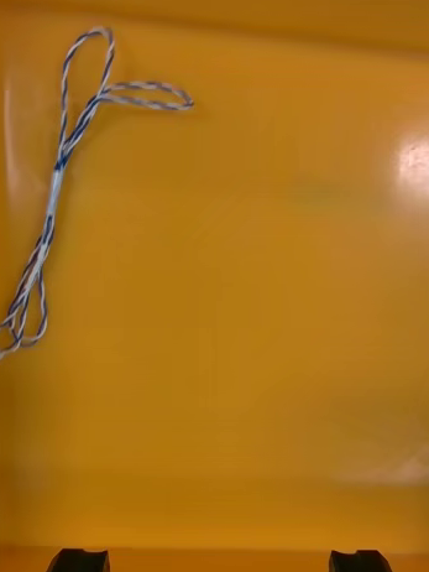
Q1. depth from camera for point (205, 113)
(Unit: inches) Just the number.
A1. 9.0

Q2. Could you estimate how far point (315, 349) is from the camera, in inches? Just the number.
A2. 9.9

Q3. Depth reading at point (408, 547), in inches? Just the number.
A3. 11.0

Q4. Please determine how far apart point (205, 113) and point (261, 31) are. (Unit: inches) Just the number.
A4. 1.6

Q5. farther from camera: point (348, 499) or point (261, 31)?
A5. point (348, 499)

